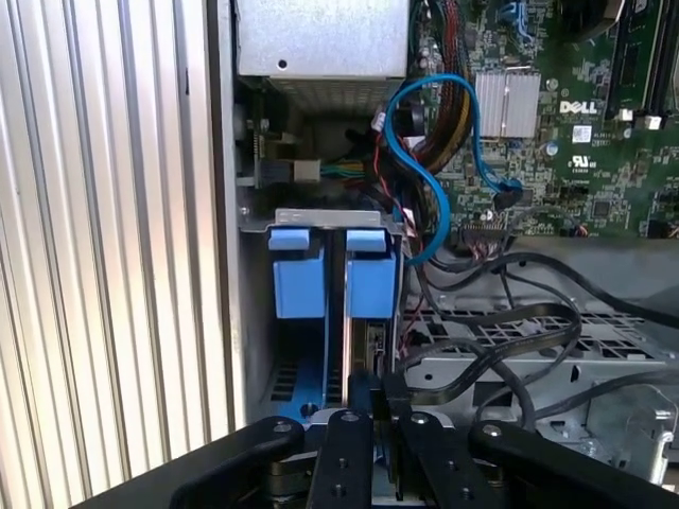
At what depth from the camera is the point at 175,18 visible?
0.304 meters

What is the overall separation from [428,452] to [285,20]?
0.483ft

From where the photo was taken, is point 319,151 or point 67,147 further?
point 67,147

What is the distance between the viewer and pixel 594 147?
0.297m

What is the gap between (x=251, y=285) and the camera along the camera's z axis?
19.8cm

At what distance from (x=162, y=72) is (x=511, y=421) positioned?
0.341 meters

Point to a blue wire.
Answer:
(433, 182)

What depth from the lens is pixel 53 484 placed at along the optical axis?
0.398 metres

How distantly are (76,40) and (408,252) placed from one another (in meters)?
0.290

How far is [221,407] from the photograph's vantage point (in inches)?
14.92

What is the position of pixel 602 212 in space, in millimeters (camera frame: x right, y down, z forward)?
(194, -35, 308)

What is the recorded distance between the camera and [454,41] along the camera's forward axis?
0.219 metres

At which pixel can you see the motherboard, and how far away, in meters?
[573,116], 0.292 meters

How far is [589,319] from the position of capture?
31.4cm

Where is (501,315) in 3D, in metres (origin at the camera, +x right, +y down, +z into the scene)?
(0.120, 0.042, 0.313)

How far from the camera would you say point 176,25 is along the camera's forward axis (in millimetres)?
305

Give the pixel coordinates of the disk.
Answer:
[336, 317]

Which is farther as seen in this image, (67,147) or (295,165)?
(67,147)

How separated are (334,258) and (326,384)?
82mm

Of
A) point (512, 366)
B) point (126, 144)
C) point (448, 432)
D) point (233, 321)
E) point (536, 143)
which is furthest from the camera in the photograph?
point (126, 144)
